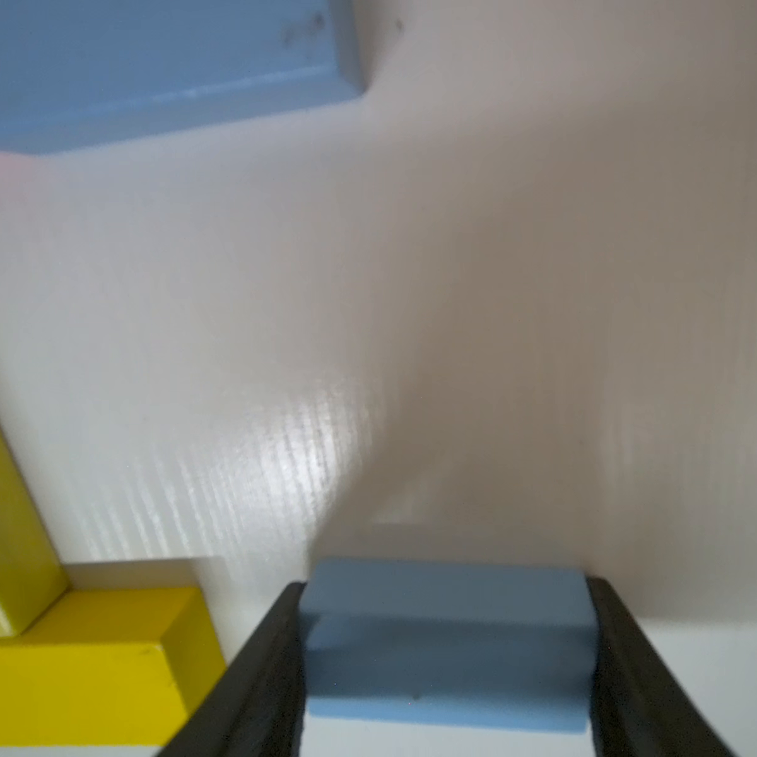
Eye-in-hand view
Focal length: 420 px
the short yellow block @ 67,660 fingertip range	8.2 cm
